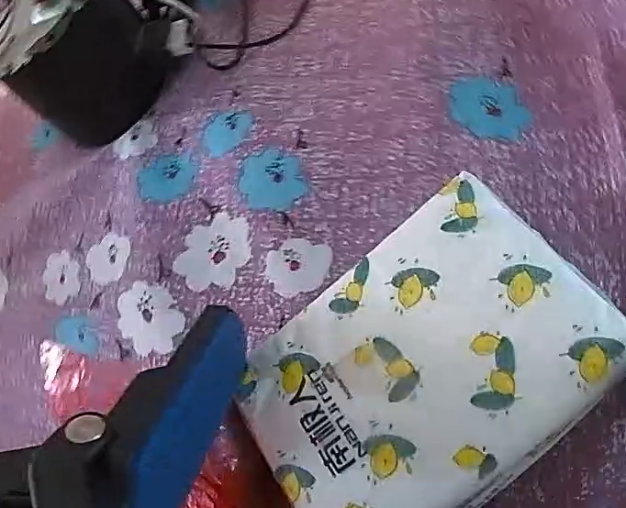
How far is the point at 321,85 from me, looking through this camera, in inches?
6.7 inches.
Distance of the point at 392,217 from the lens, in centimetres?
Roughly 14.5 centimetres.
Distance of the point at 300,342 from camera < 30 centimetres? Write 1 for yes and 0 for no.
1
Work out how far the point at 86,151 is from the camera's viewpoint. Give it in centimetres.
Looks like 20.5 centimetres.
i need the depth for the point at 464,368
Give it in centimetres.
I'd say 9.9 centimetres.
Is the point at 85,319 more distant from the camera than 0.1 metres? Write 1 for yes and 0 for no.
1
